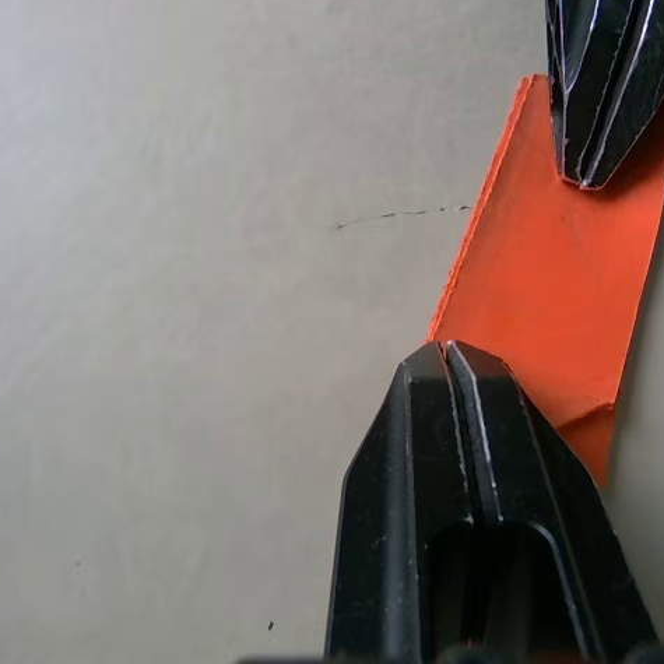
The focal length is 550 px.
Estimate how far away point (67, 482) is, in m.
0.10
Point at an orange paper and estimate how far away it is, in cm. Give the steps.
Pixel: (550, 271)
Edges: (459, 256), (640, 294)
Size in the image = sqrt((640 - 459)^2 + (294 - 256)^2) = 185 px
Actual size: about 3.7 cm
Depth = focal length * actual size / size in the image = 550 * 3.7 / 185 = 11.0 cm
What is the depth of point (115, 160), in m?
0.13
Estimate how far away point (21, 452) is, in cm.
10.0
